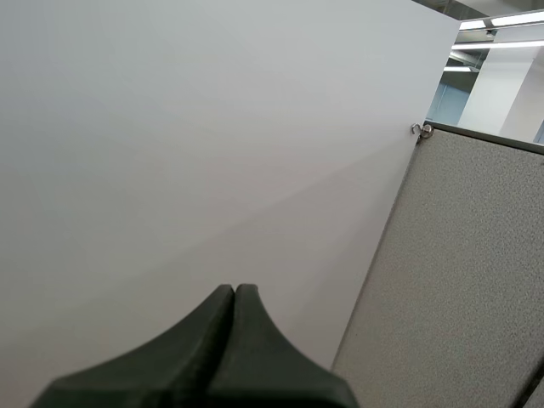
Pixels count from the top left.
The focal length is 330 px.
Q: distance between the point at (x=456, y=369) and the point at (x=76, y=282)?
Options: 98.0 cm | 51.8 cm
51.8 cm
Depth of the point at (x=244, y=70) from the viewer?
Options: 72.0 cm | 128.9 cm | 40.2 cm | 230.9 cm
40.2 cm
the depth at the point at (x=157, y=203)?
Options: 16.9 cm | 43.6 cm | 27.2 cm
43.6 cm
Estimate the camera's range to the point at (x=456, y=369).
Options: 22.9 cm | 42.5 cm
42.5 cm
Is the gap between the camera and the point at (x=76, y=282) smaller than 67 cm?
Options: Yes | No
Yes
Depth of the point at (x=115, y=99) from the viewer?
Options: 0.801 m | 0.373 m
0.373 m
